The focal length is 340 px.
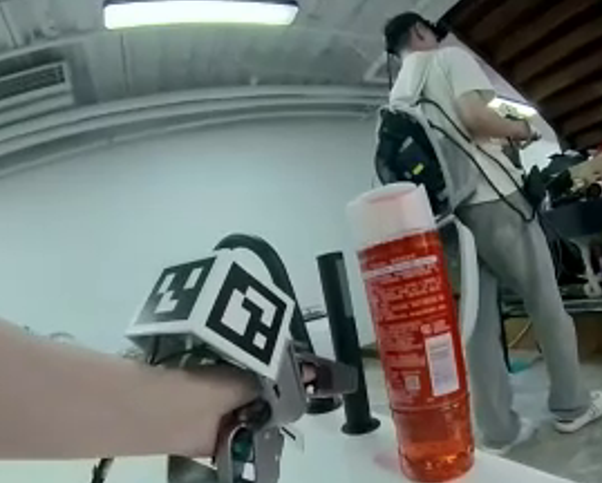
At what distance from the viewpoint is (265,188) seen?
3.864 metres

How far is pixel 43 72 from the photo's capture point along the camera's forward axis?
94.38 inches

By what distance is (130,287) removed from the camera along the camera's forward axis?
3113 millimetres

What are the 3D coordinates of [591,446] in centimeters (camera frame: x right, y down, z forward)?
(120.4, 74.5, 96.6)

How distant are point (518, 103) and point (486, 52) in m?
2.050

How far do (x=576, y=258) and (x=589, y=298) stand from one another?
1.501 ft

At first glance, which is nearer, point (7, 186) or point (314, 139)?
point (7, 186)

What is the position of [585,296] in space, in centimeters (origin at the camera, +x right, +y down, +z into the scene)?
(186.1, 26.1, 185.7)

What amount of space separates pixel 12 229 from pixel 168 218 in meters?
1.637

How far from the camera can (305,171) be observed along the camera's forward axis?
4.108 m

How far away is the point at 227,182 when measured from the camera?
3720 millimetres

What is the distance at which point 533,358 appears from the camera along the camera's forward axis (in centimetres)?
216.5

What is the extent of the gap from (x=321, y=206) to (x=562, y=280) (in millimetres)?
2612

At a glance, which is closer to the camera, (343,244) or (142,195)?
(142,195)

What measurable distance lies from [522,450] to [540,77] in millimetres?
4101

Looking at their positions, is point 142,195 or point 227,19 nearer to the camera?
point 227,19

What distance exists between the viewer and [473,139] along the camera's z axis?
47.02 inches

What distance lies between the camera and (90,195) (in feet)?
10.448

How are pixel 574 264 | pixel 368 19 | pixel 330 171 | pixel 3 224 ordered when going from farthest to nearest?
pixel 330 171, pixel 368 19, pixel 3 224, pixel 574 264

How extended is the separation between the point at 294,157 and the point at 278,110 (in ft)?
1.855

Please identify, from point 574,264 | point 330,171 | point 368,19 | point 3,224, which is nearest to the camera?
point 574,264

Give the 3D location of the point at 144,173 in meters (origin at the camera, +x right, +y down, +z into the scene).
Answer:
(-1.616, -0.762, 3.428)

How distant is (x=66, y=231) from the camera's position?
302.1 centimetres
